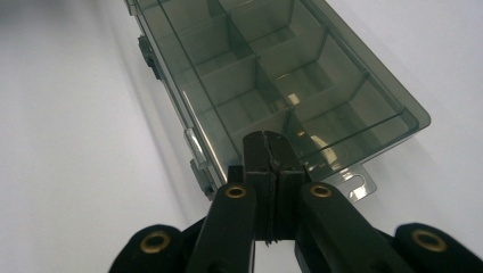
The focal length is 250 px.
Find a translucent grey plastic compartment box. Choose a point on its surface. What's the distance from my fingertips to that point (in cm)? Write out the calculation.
Where the fingertips would meet: pixel (260, 151), depth ≈ 11.2 cm
Translucent grey plastic compartment box: pixel (286, 87), depth ≈ 21.3 cm
Ahead = object depth - fingertip depth = 21.3 - 11.2 = 10.1 cm
Right of the fingertips ≈ 3.0 cm
Down from the fingertips ≈ -4.9 cm
Straight-line distance = sqrt(ahead^2 + right^2 + down^2) = sqrt(10.1^2 + 3.0^2 + (-4.9)^2) = 11.6 cm
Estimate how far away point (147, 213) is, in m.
0.180
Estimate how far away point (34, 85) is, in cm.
22.8
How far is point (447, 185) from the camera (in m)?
0.178
